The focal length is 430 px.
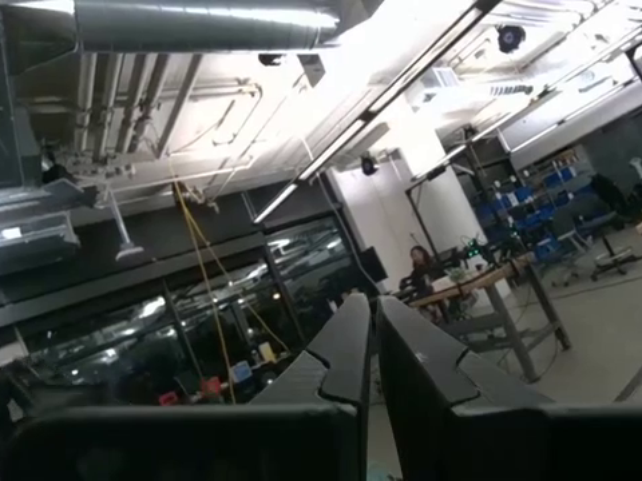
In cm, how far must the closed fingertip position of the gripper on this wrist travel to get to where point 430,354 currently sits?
3.6

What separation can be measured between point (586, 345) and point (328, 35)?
10.220ft

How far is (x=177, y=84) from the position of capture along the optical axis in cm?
344.0

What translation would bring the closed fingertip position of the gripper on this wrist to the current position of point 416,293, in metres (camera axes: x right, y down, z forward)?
(0.880, 0.474, 3.933)

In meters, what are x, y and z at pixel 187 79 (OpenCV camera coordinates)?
(-1.017, -1.237, 3.382)

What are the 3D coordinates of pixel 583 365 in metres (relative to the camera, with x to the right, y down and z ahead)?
(1.957, 0.931, 3.129)

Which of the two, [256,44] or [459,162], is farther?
[459,162]

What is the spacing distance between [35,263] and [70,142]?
62.93 inches

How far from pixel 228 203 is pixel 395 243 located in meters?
2.13

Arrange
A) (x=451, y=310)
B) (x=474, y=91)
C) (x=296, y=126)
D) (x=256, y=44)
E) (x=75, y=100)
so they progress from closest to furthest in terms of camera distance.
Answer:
(x=256, y=44) → (x=75, y=100) → (x=451, y=310) → (x=296, y=126) → (x=474, y=91)

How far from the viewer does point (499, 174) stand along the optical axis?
17.961 feet

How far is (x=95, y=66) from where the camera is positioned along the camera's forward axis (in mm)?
2882

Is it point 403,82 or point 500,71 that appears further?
point 500,71

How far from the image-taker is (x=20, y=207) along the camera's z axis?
3.53 m

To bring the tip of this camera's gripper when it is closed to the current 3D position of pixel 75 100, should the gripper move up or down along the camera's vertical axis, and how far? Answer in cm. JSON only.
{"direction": "up", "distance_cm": 100.4}

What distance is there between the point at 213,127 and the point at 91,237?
1.96 meters

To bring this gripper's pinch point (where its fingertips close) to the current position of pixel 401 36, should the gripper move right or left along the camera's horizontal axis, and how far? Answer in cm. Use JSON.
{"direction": "right", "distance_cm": 65.4}

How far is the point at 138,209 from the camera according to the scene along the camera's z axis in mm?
4941

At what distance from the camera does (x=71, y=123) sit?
3.35 meters

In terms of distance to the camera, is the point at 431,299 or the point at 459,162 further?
the point at 459,162

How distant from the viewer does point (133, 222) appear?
506.8cm

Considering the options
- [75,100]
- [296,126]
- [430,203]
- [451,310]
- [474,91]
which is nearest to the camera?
[75,100]

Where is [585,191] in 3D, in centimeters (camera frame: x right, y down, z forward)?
(322.8, -59.7, 514.0)

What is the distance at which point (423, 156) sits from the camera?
17.977 feet

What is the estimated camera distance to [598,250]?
519.6 cm

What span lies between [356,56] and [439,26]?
0.74 meters

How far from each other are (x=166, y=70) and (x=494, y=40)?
11.221 ft
